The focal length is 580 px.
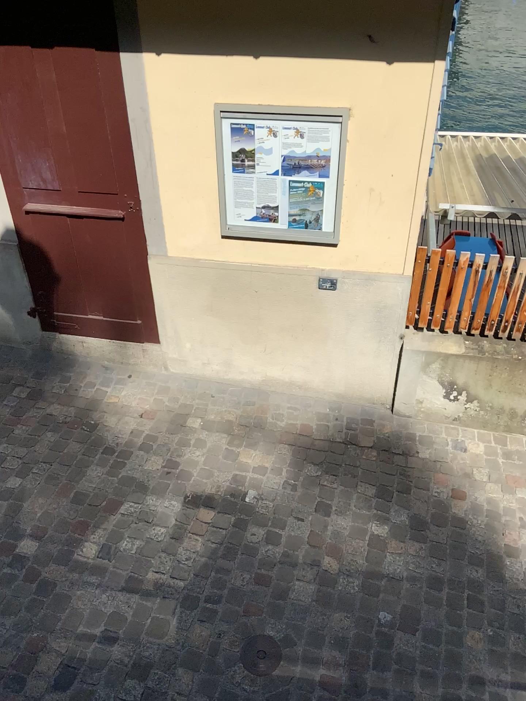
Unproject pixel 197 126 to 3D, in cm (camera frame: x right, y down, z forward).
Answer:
(-36, -121, 317)

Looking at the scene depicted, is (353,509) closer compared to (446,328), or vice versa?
(353,509)

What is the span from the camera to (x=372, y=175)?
3137mm

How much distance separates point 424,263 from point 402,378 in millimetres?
782

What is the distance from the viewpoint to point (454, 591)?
2.98 meters

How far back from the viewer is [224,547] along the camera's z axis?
314cm

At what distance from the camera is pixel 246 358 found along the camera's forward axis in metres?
4.01

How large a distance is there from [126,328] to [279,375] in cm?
112

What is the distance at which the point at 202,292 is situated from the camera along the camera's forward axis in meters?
3.78

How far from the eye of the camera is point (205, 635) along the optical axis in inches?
108

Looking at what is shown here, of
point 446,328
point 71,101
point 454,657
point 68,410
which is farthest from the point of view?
point 68,410

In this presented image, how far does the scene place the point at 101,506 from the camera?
3.31 metres

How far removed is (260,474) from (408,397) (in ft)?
3.66

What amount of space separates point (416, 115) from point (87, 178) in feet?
6.24

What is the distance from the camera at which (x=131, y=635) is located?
2.72 metres

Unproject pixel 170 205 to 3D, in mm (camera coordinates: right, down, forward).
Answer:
(-561, -853, 3473)

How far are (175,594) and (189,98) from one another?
2.56m

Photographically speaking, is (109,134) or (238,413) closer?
(109,134)

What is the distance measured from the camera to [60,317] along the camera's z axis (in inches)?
163

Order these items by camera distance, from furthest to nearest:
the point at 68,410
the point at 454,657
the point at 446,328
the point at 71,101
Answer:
the point at 68,410 > the point at 446,328 > the point at 71,101 > the point at 454,657

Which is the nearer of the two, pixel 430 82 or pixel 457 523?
pixel 430 82

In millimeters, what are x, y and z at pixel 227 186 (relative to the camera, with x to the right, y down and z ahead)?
(-210, -928, 3330)

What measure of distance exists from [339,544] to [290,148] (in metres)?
2.17
